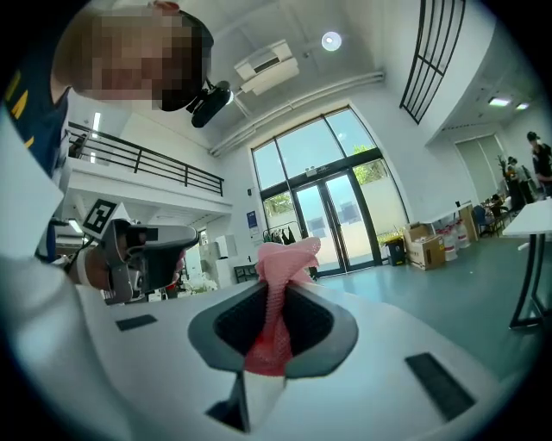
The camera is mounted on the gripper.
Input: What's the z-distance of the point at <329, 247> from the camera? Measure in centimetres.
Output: The point at <329, 247> sits about 298.8 centimetres away.
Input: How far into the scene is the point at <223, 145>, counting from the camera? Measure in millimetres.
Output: It's roughly 3957 millimetres from the lens.
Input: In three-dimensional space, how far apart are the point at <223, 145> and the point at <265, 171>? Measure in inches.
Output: Around 70.7 inches, point to point.
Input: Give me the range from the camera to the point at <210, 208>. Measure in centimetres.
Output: Depth: 324.5 centimetres.
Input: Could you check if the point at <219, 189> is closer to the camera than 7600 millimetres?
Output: Yes
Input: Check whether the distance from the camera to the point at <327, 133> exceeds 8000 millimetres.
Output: No
